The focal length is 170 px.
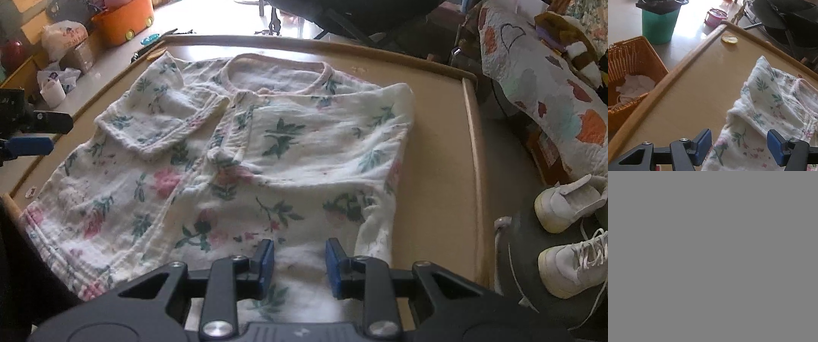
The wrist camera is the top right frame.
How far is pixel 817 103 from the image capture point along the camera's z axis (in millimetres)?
300

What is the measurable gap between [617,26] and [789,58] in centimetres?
108.0

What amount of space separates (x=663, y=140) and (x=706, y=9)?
57.30 inches

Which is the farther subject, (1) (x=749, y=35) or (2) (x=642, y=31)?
(2) (x=642, y=31)

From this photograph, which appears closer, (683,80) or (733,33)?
(683,80)

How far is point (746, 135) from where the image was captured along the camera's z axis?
0.208m

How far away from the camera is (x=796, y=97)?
0.941ft

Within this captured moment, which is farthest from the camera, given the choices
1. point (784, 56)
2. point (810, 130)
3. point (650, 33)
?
point (650, 33)

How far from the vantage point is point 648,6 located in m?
0.734

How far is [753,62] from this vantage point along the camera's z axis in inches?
12.73

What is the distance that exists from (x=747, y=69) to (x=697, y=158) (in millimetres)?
228

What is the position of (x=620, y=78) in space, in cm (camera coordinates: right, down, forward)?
(-42.7, -3.7, 71.3)

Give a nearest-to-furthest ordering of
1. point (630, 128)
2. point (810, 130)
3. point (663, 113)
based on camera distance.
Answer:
point (630, 128) < point (663, 113) < point (810, 130)

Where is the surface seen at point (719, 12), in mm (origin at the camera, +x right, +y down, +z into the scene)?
(36, -570, 1256)

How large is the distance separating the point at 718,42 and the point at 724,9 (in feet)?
4.532

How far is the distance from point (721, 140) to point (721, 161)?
24 mm

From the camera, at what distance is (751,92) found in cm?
24.4

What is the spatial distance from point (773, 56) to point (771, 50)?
0.021m

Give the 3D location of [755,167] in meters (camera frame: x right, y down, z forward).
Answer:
(0.048, 0.098, 0.183)

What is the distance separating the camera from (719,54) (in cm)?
30.6

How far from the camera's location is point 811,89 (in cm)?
32.0

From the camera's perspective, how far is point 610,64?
2.087ft
